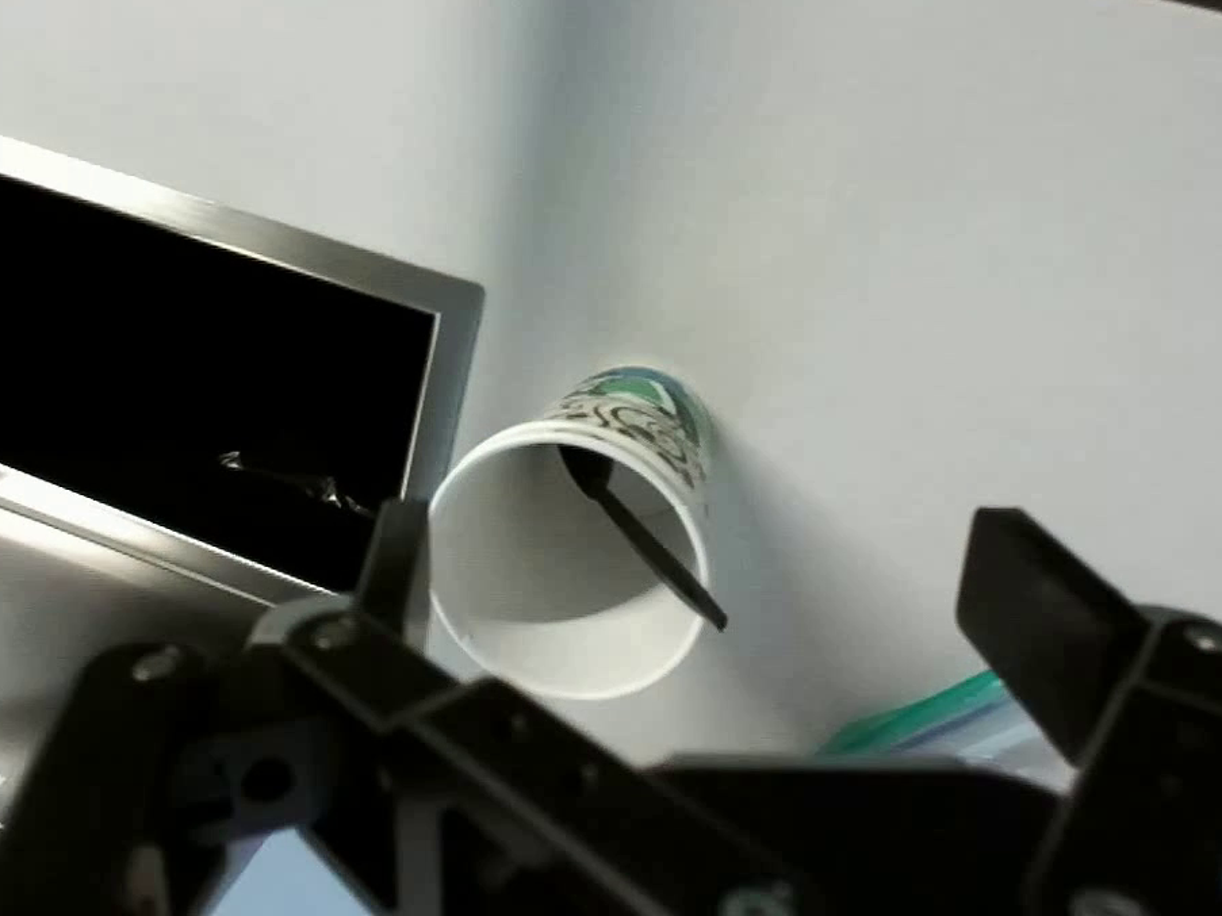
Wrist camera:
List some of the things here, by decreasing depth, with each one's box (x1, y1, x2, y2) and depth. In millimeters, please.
- teal-lidded plastic container: [817, 671, 1072, 789]; 394 mm
- black plastic spoon: [558, 445, 728, 631]; 364 mm
- white paper cup: [430, 368, 710, 700]; 352 mm

